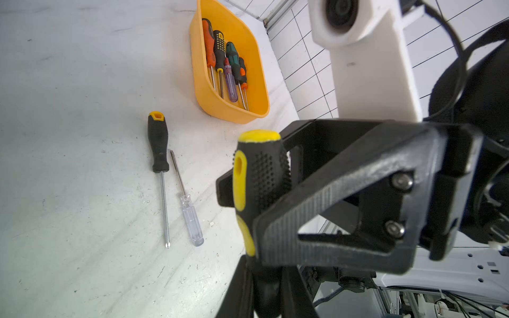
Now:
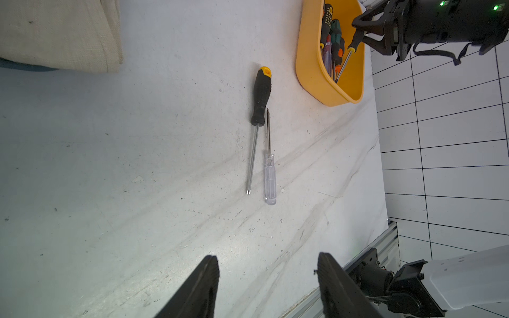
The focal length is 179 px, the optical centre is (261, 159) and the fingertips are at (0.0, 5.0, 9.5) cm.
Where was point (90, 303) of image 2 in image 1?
out of view
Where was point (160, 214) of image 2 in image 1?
out of view
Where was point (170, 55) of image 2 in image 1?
[16, 136]
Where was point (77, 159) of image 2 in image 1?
out of view
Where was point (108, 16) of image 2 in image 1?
out of view
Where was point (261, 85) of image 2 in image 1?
[153, 132]
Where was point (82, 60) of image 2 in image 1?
out of view
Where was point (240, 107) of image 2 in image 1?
[136, 160]
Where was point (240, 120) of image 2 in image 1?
[139, 173]
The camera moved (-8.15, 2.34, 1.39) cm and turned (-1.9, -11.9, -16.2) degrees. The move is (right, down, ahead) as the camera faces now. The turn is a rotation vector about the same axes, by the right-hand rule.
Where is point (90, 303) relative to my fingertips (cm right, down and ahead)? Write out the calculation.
In image 1: out of view, so can't triangulate
Depth by eye ≈ 15.5 cm
Right of the camera ≈ -14.9 cm
Down from the camera ≈ 11.8 cm
From the fingertips = (right, down, depth) - fingertips = (-14.9, 11.8, 15.5) - (0.0, 5.0, 9.5) = (-14.9, 6.8, 6.0) cm
Between the fingers? no
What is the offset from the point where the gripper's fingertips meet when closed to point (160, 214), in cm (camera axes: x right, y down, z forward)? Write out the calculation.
In image 1: out of view, so can't triangulate
Depth by eye ≈ 19.2 cm
Right of the camera ≈ -10.9 cm
Down from the camera ≈ 5.6 cm
From the fingertips = (right, down, depth) - fingertips = (-10.9, 5.6, 19.2) - (0.0, 5.0, 9.5) = (-10.9, 0.6, 9.7) cm
Between the fingers? no
